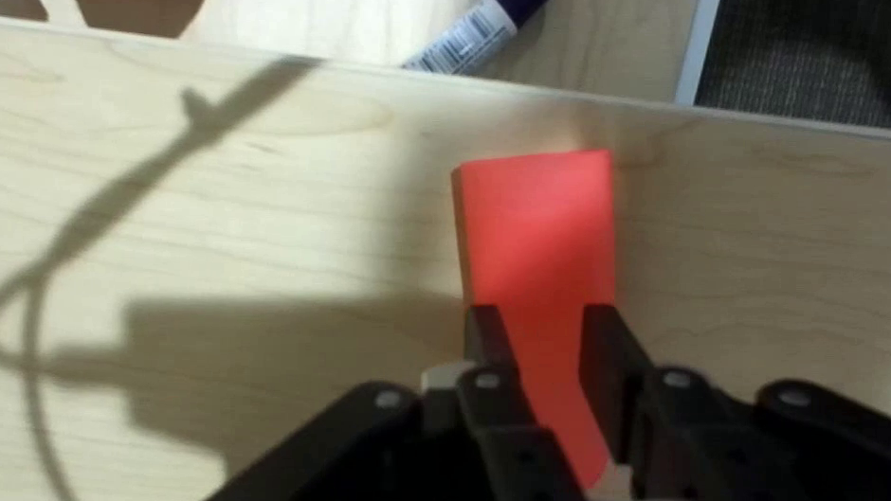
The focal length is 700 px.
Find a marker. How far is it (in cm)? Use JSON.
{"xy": [485, 28], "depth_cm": 25.6}
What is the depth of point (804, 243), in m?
0.212
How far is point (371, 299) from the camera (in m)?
0.223
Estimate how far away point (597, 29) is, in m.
0.271
